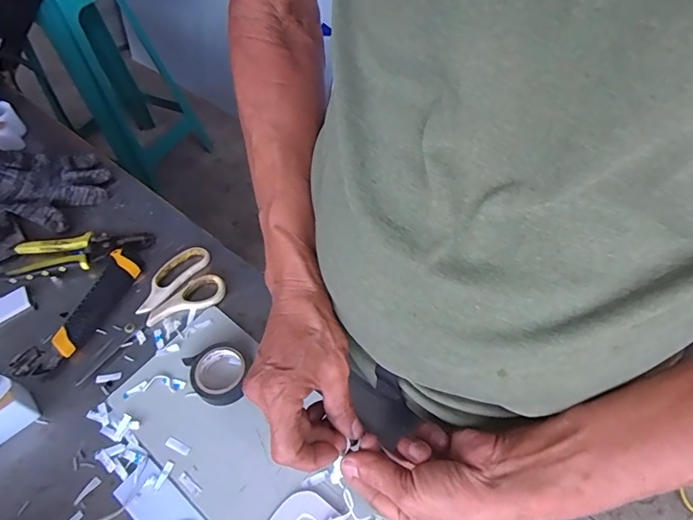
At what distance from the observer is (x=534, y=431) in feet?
1.01

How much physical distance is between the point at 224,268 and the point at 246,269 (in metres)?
0.03

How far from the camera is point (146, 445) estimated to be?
424mm

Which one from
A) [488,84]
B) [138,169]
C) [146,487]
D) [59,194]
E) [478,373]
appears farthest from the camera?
[138,169]

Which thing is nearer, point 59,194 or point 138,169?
point 59,194

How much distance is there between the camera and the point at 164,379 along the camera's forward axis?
18.04 inches

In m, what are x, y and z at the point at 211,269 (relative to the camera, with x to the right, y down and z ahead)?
(-0.161, 0.012, 0.544)

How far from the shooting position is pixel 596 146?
179 mm

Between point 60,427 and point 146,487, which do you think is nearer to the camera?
point 146,487

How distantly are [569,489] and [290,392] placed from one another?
0.18 metres

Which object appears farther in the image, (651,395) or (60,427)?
(60,427)

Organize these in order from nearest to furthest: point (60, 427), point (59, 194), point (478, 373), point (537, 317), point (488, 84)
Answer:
point (488, 84)
point (537, 317)
point (478, 373)
point (60, 427)
point (59, 194)

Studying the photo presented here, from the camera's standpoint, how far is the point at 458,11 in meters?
0.18

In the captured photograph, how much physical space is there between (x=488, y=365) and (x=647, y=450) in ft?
0.35

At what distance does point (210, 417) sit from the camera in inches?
17.07

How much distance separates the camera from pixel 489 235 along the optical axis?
23.7 centimetres

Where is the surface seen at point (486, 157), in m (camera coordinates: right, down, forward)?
(0.070, -0.051, 0.228)

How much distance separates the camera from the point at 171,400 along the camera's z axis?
446 millimetres

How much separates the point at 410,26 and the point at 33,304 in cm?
53.0

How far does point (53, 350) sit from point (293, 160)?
13.29 inches

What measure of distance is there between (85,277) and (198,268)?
0.464 ft

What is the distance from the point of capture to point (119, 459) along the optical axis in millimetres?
420

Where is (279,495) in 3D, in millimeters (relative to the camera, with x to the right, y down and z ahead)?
(-57, 200, 388)
